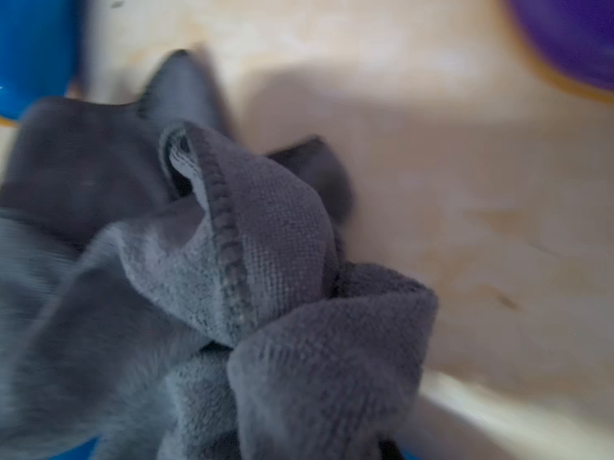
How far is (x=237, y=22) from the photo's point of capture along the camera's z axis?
14.5 centimetres

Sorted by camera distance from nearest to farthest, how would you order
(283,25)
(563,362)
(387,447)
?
(387,447) < (563,362) < (283,25)

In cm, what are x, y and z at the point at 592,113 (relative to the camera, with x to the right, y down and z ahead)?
(9.0, -3.4, 8.0)

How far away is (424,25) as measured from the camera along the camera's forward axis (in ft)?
0.331

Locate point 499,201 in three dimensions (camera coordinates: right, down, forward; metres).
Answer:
(0.070, -0.010, 0.095)

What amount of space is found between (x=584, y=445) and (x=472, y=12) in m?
0.145

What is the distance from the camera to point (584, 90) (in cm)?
8.0

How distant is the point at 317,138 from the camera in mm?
126

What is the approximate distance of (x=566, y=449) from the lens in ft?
0.301

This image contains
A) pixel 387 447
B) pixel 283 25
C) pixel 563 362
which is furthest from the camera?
pixel 283 25

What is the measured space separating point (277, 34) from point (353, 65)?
4.5 centimetres

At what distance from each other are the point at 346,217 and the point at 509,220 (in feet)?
0.203

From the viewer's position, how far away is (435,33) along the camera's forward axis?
0.326ft

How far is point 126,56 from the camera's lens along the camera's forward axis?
0.195 metres

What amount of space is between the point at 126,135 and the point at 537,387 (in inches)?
8.14

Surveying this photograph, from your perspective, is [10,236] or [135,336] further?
[10,236]

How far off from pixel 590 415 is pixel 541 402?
0.013 m

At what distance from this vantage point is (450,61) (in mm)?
98

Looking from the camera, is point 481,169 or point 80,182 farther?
point 80,182

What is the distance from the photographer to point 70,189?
5.29 inches

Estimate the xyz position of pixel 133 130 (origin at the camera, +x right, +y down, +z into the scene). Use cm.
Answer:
(-9.0, -4.8, 14.7)

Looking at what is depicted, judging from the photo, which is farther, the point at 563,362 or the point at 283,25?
the point at 283,25

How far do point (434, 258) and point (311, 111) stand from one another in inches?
3.23
